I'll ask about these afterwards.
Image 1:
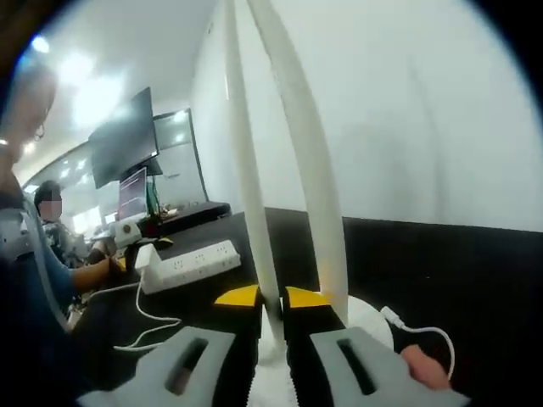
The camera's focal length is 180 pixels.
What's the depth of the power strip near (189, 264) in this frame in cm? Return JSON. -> {"result_cm": 28.3}
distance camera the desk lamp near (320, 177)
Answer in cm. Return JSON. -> {"result_cm": 8.4}
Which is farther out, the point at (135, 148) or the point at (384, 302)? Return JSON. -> {"result": "point at (135, 148)"}
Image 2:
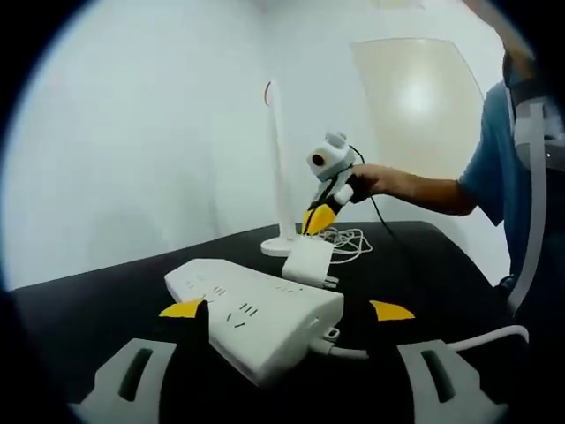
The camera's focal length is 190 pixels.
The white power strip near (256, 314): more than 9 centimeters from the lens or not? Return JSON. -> {"result": true}
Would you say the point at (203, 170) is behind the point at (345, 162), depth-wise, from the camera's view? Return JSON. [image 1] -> {"result": true}
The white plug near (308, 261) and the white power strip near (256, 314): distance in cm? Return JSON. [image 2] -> {"result_cm": 11.4}
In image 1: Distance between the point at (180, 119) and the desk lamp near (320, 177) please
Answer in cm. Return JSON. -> {"result_cm": 306.4}
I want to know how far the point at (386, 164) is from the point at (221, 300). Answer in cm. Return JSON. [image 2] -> {"result_cm": 77.0}
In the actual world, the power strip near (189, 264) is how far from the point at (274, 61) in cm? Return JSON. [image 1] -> {"result_cm": 31.6}
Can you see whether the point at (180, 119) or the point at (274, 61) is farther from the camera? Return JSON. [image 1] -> {"result": "point at (180, 119)"}
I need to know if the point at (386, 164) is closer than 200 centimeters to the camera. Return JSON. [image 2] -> {"result": true}
